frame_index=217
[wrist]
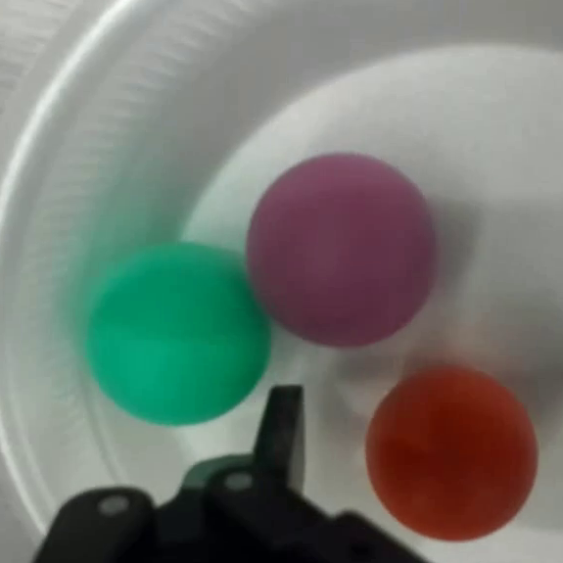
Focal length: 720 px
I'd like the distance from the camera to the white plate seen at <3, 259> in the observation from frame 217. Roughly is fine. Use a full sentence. Seen from the camera, the white plate seen at <3, 259> in the observation from frame 217 lies at a depth of 16cm.
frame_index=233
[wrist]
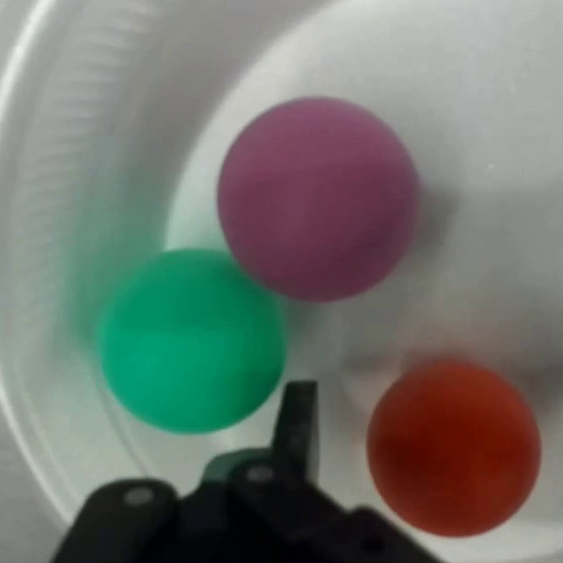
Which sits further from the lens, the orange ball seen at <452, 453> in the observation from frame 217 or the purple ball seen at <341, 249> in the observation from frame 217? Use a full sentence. Of the purple ball seen at <341, 249> in the observation from frame 217 and the orange ball seen at <452, 453> in the observation from frame 217, the one sitting further away is the orange ball.
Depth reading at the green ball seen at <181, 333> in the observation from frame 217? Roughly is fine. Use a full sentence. The green ball seen at <181, 333> in the observation from frame 217 has a depth from the camera of 15cm.
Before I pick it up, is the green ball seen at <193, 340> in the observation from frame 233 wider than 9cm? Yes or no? No.
